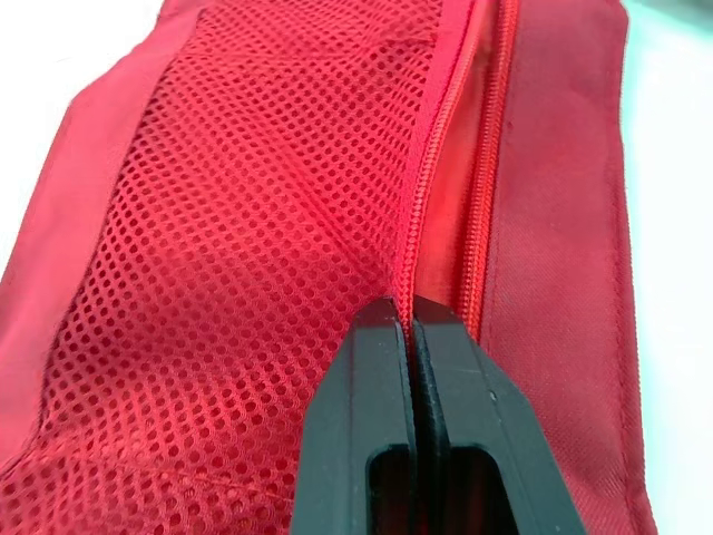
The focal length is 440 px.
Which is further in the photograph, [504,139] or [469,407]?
[504,139]

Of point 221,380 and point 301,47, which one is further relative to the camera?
point 301,47

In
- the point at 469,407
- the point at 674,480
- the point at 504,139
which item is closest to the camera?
the point at 469,407

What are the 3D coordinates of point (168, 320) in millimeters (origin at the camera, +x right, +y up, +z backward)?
(-51, -14, -115)

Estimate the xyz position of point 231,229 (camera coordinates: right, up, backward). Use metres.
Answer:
(-0.036, 0.011, -0.121)

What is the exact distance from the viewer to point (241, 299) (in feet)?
0.37

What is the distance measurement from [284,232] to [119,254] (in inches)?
1.95

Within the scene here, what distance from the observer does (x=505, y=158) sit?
115mm

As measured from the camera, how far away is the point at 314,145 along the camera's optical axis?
129 mm

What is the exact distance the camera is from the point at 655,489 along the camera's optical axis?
86 mm

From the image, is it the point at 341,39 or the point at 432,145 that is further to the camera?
the point at 341,39

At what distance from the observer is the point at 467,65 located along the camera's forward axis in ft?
0.38

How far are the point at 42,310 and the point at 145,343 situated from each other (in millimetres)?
37

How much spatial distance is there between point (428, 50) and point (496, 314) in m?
0.08

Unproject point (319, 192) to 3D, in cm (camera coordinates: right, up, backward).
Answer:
(-1.2, 2.2, -12.3)

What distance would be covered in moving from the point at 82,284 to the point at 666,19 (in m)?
0.19

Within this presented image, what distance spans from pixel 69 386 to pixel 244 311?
2.07 inches

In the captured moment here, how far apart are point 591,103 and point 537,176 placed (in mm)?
31

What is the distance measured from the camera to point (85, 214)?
0.438 feet

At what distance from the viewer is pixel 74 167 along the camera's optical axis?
0.470ft

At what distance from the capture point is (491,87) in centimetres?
11.9

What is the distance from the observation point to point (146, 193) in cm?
13.2

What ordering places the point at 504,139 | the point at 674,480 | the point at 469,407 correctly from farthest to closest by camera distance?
the point at 504,139, the point at 674,480, the point at 469,407
